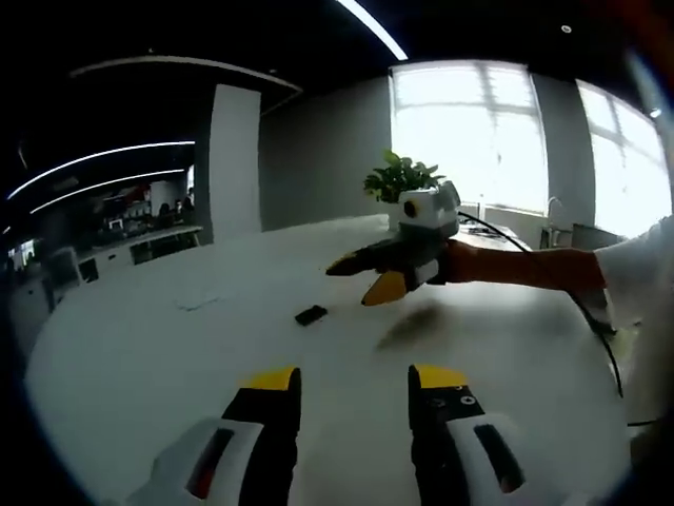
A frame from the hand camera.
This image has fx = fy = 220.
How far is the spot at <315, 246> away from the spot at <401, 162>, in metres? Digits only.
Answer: 0.58
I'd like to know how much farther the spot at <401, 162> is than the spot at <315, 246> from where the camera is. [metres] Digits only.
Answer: 0.21
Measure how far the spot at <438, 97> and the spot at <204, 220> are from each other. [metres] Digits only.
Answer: 3.09
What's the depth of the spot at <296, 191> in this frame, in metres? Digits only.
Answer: 3.11
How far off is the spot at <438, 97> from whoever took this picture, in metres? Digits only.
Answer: 1.73
